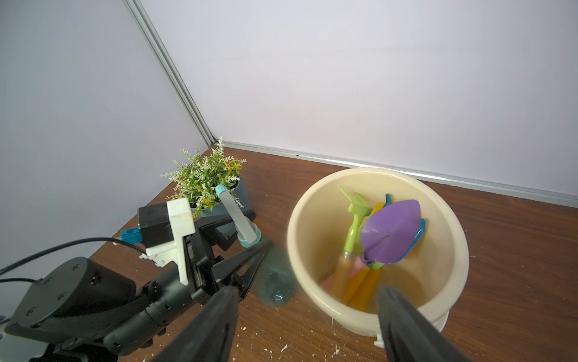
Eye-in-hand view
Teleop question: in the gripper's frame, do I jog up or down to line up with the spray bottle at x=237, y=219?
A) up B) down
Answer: B
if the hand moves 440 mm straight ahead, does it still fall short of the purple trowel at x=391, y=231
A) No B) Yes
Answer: A
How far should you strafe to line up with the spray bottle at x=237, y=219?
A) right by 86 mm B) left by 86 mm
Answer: B
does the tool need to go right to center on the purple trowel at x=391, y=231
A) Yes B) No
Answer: A
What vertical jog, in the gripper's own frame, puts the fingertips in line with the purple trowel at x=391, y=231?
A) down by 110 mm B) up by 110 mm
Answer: A
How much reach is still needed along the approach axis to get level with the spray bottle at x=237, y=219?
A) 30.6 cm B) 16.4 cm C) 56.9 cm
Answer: B
